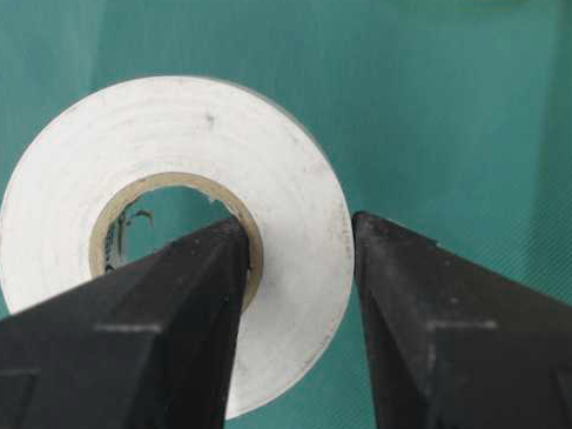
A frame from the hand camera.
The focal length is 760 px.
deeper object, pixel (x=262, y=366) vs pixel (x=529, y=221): Pixel (x=529, y=221)
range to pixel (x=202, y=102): 15.6 centimeters
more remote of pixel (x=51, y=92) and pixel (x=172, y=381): Pixel (x=51, y=92)
